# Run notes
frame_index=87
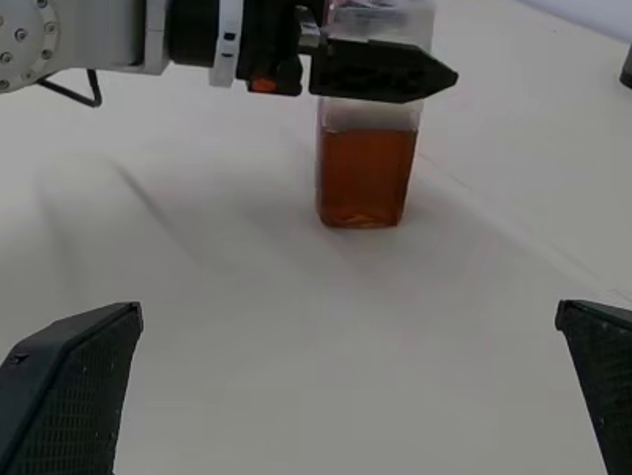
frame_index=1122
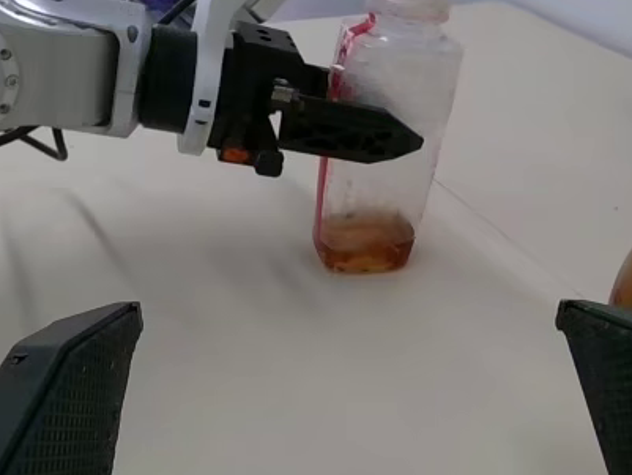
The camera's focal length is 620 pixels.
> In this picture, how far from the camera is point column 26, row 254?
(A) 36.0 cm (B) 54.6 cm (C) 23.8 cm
(A)
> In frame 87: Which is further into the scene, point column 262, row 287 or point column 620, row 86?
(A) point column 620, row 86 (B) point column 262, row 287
(A)
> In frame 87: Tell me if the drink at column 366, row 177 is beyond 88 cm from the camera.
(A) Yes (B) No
(B)
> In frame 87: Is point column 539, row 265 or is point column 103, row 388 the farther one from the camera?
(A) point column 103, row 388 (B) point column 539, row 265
(B)
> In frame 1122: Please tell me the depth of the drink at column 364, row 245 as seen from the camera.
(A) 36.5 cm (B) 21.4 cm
(A)
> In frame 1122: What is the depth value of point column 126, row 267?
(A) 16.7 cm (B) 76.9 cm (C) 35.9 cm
(C)
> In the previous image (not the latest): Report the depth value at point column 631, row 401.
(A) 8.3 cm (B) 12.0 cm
(A)
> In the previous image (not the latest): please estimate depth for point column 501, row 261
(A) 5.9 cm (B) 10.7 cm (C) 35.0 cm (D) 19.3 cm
(C)
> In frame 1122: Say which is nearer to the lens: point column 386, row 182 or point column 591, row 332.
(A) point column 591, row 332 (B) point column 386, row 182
(A)
